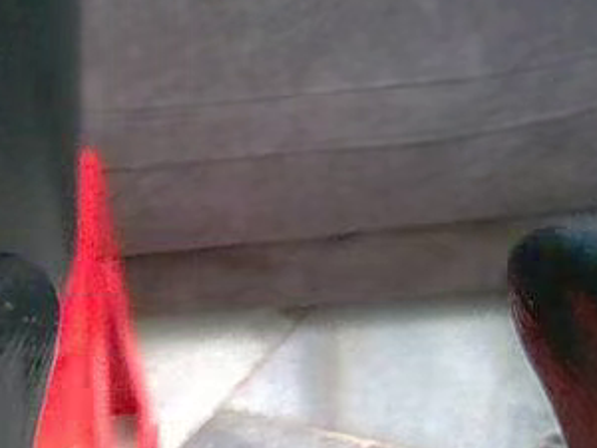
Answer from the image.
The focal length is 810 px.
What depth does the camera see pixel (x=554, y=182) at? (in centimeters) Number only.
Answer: 71
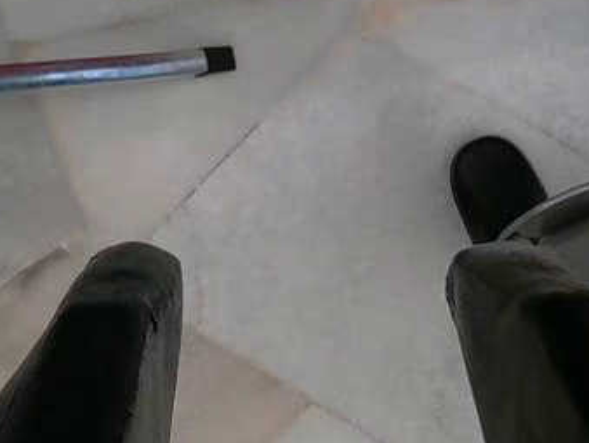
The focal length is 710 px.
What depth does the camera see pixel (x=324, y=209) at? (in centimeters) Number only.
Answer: 64
